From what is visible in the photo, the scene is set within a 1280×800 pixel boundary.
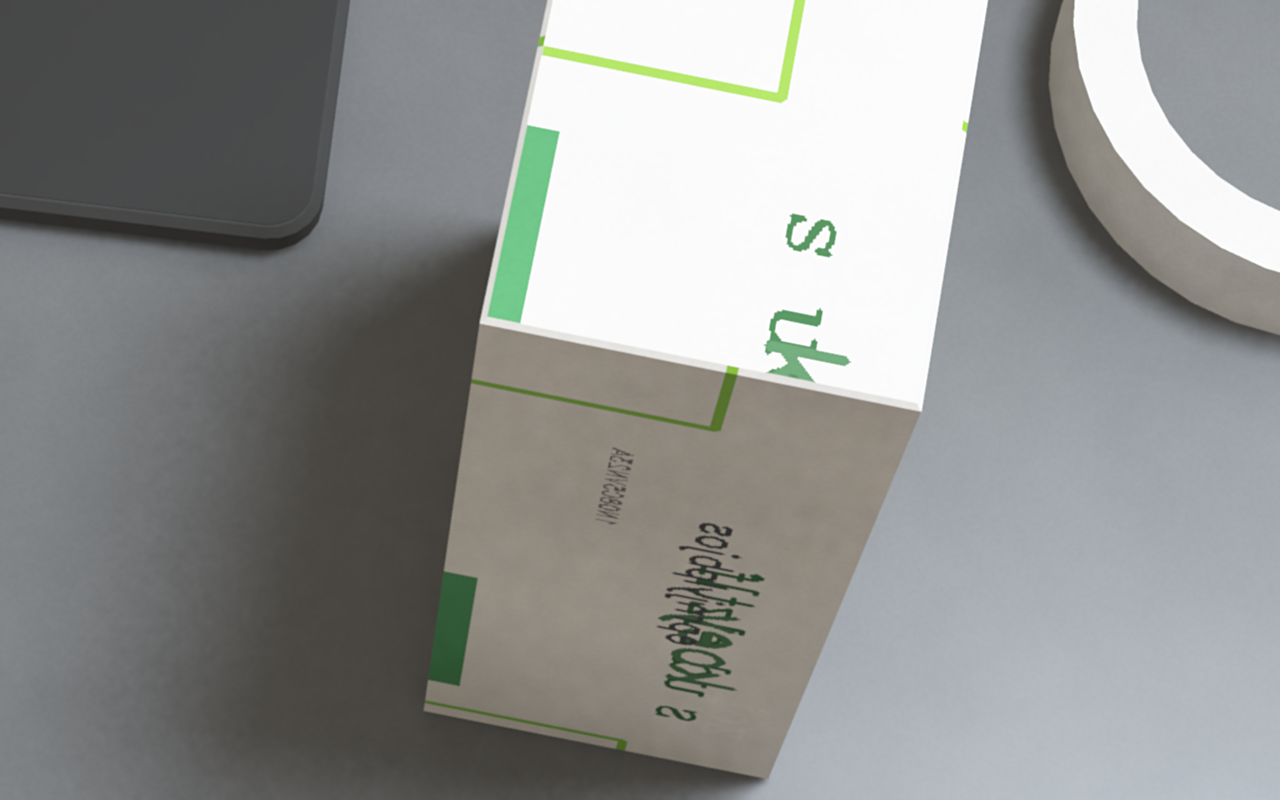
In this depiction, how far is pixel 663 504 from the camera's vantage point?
0.589 m

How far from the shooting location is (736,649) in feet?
2.099

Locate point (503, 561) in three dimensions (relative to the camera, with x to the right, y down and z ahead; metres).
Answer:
(-0.021, 0.025, 0.622)

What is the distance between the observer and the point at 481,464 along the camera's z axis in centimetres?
58.7

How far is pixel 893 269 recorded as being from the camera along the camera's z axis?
1.803 feet

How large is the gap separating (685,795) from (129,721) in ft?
0.313

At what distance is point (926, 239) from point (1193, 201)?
178mm

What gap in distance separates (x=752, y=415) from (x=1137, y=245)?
200 mm

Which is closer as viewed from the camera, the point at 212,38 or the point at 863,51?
the point at 863,51

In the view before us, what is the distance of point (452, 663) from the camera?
2.197ft

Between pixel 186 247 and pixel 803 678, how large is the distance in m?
0.150

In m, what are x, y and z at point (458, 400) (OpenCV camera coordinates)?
(-0.032, 0.000, 0.718)

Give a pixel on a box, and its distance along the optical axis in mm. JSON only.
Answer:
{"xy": [697, 362], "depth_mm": 542}

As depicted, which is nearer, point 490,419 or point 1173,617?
point 490,419

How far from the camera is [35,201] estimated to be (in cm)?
71.6

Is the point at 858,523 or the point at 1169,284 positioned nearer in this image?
the point at 858,523

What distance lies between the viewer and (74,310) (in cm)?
71.8

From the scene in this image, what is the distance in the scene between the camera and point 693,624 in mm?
633
